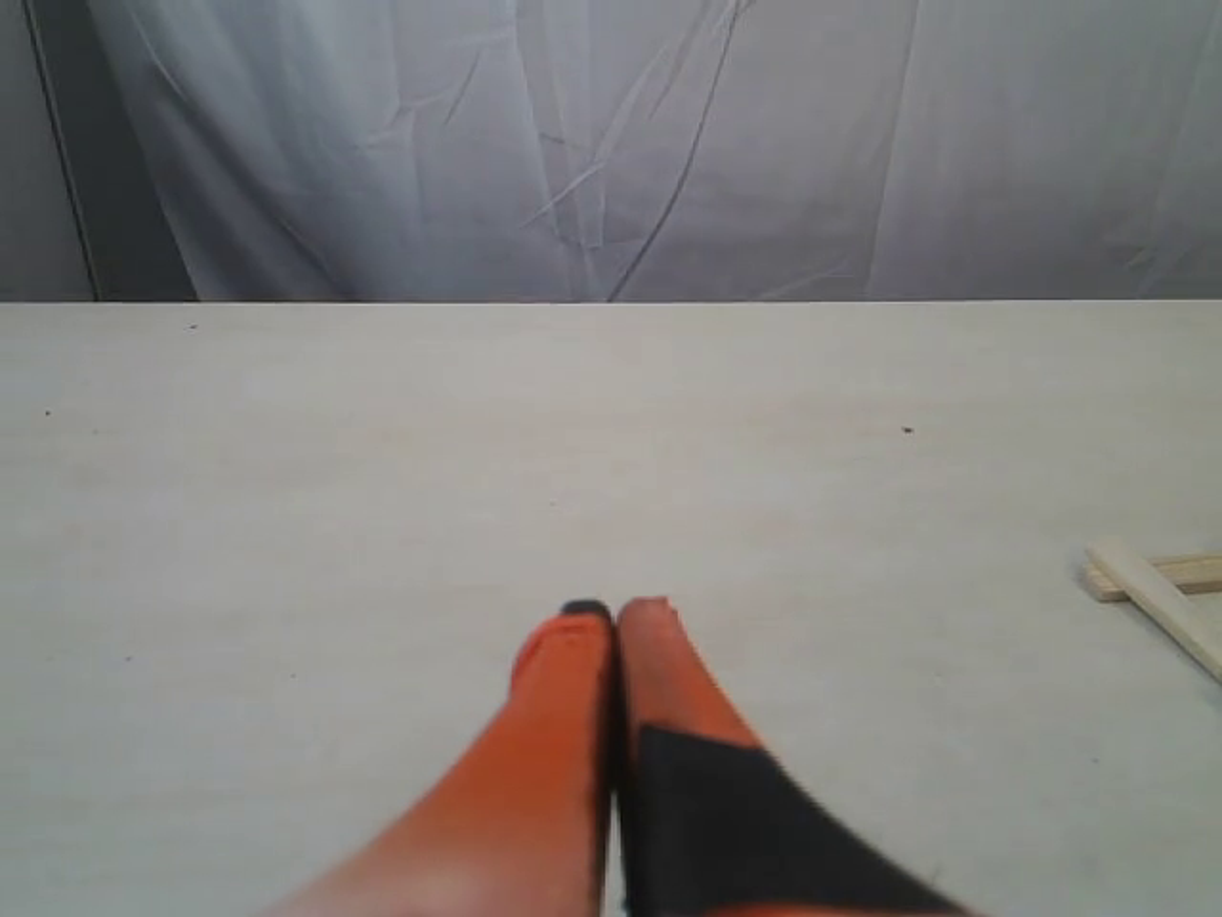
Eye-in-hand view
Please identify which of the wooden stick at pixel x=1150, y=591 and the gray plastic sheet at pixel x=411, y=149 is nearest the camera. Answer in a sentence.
The wooden stick is closer to the camera.
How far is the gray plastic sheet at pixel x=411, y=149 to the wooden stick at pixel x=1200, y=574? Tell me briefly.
Around 61.4 cm.
